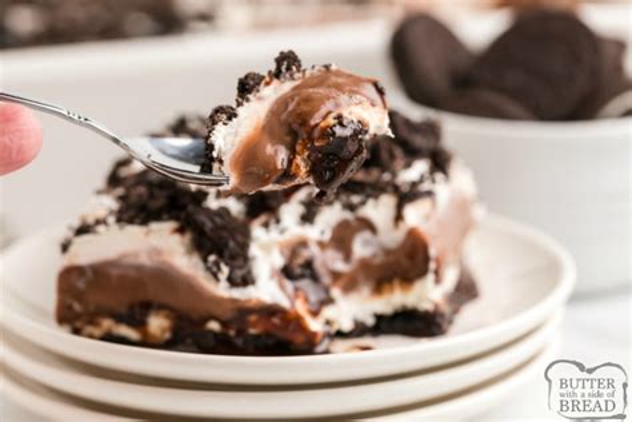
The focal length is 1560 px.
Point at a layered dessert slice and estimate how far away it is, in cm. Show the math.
Position in the image: (272, 257)
Opposite edges: (60, 281), (468, 229)
Size in the image = √((468 − 60)² + (281 − 229)²) = 411 px
Physical size ≈ 10.0 cm
Distance from the camera = focal length × physical size / size in the image = 1560 × 10.0 / 411 = 38.0 cm
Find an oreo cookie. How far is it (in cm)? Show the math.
Position in the image: (543, 63)
Opposite edges: (472, 70), (600, 58)
Size in the image = √((600 − 472)² + (70 − 58)²) = 129 px
Physical size ≈ 4.0 cm
Distance from the camera = focal length × physical size / size in the image = 1560 × 4.0 / 129 = 48.4 cm
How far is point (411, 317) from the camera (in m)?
0.397
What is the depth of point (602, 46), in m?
0.494
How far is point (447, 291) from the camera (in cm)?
40.6
